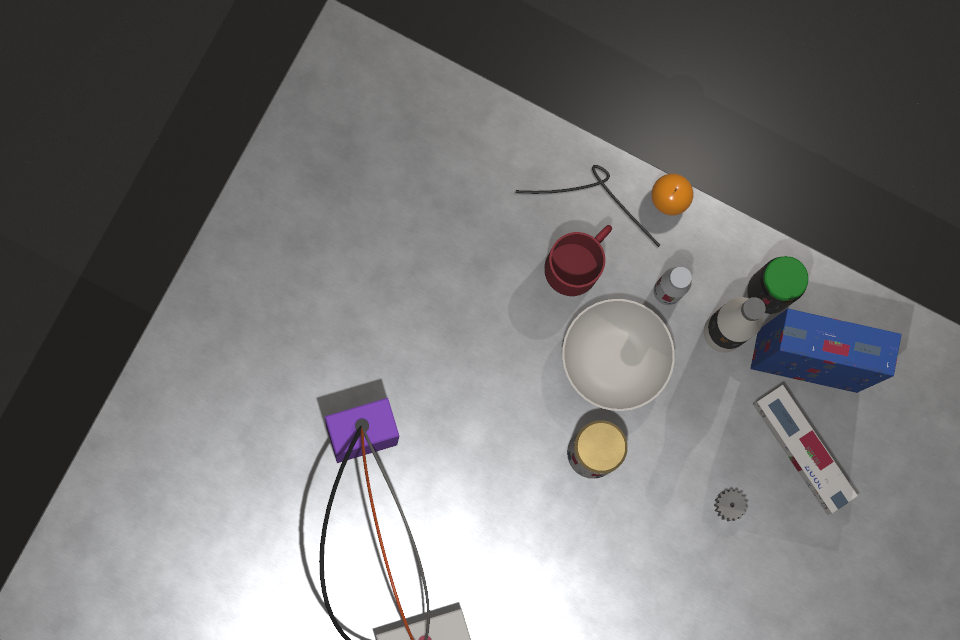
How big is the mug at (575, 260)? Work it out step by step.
Real span: about 9.4 cm
Edge pixels: (568, 295), (581, 232)
Span in the image = sqrt((581 - 568)^2 + (295 - 232)^2) = 64 px
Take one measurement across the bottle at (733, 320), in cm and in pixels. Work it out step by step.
Real span: about 5.6 cm
Edge pixels: (722, 307), (749, 338)
Span in the image = sqrt((749 - 722)^2 + (338 - 307)^2) = 41 px
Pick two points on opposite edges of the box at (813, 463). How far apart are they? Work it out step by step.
Real span: about 19.1 cm
Edge pixels: (767, 394), (842, 506)
Span in the image = sqrt((842 - 767)^2 + (506 - 394)^2) = 135 px
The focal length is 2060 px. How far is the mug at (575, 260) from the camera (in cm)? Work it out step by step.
Distance from the camera = focal length * real span / span in the image = 2060 * 9.4 / 64 = 302.6 cm
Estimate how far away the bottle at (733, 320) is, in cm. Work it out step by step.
Distance from the camera = focal length * real span / span in the image = 2060 * 5.6 / 41 = 281.4 cm
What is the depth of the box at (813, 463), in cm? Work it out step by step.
Distance from the camera = focal length * real span / span in the image = 2060 * 19.1 / 135 = 291.5 cm
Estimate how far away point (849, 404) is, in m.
2.997
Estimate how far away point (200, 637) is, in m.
2.894
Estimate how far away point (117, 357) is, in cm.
371.0
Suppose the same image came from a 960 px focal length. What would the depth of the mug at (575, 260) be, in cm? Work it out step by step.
Distance from the camera = focal length * real span / span in the image = 960 * 9.4 / 64 = 141.0 cm
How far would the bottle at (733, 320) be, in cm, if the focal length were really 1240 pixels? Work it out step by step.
Distance from the camera = focal length * real span / span in the image = 1240 * 5.6 / 41 = 169.4 cm
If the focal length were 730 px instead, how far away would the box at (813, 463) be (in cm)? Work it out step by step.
Distance from the camera = focal length * real span / span in the image = 730 * 19.1 / 135 = 103.3 cm
